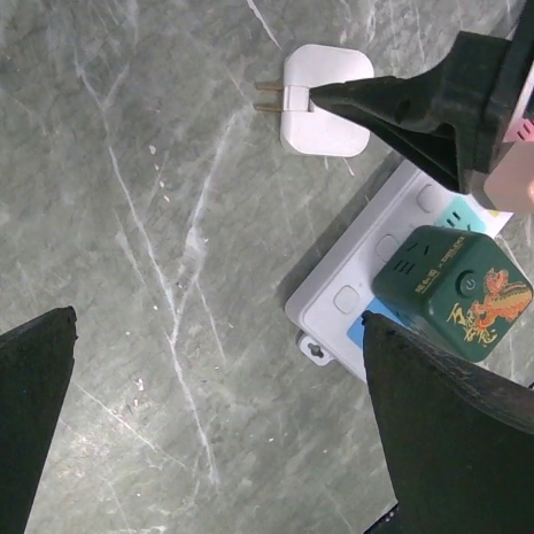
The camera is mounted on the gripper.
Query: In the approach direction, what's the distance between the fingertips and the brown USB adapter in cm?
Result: roughly 13.3 cm
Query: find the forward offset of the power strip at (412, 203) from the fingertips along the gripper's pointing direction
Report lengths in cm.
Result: roughly 14.6 cm
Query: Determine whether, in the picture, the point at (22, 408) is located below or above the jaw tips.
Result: below
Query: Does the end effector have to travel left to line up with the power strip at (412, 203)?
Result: no
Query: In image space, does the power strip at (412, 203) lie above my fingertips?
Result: yes
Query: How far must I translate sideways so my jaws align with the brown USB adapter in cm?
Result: right: 17.0 cm
